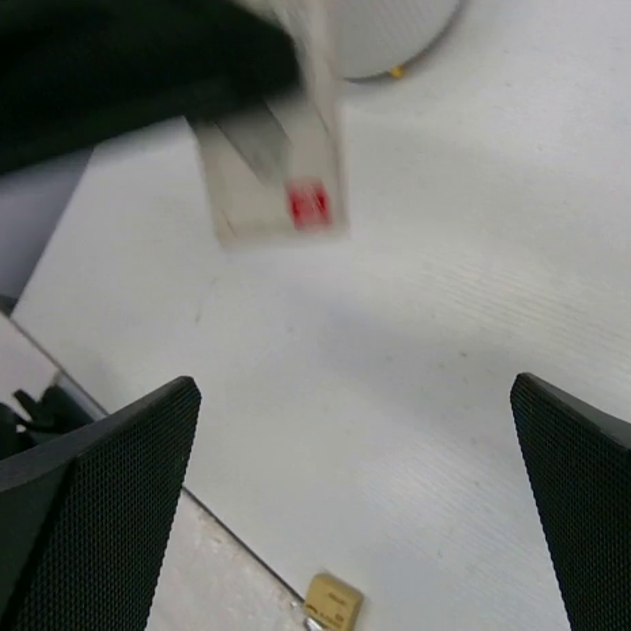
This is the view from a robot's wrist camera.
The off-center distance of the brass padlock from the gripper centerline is 1.5 centimetres to the left.
